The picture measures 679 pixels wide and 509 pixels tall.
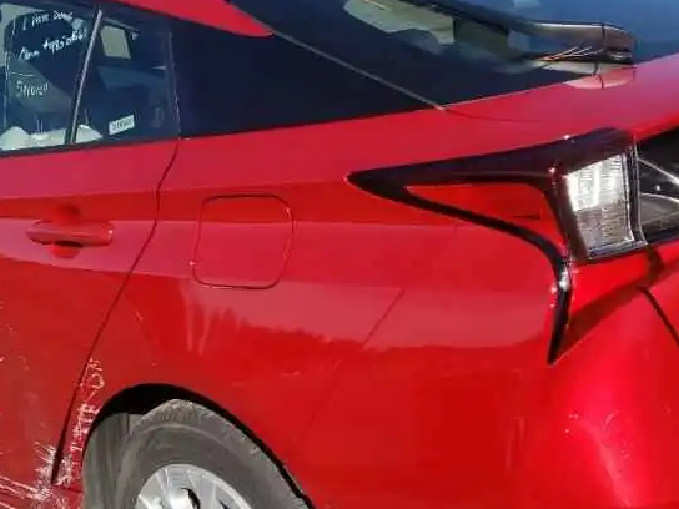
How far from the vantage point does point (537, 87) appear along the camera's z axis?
2406mm

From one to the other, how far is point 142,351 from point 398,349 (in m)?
0.66

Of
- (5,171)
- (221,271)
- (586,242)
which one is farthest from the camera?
(5,171)

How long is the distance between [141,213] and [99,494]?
0.75 m

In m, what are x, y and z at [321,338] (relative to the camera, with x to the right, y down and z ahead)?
(-0.03, 0.15, 2.29)

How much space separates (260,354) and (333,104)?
19.8 inches

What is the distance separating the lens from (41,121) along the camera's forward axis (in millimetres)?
2967

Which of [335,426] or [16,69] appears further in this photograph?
[16,69]

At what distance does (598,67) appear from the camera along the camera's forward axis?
249cm

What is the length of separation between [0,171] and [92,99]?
1.00 ft

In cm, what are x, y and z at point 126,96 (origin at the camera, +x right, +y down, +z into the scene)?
(-48, -35, 278)

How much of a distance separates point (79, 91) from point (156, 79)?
0.29m

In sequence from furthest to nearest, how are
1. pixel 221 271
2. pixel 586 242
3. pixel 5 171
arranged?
1. pixel 5 171
2. pixel 221 271
3. pixel 586 242

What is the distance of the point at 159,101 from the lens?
2679 mm

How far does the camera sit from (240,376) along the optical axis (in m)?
2.42

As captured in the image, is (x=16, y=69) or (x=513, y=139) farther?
(x=16, y=69)

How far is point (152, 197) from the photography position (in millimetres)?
2593

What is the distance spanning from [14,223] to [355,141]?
3.13 feet

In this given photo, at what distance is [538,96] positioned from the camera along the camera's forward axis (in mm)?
2362

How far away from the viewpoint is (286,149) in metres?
2.42

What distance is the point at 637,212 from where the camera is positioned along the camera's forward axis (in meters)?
2.11

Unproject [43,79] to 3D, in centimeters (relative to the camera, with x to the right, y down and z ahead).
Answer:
(-72, -43, 300)
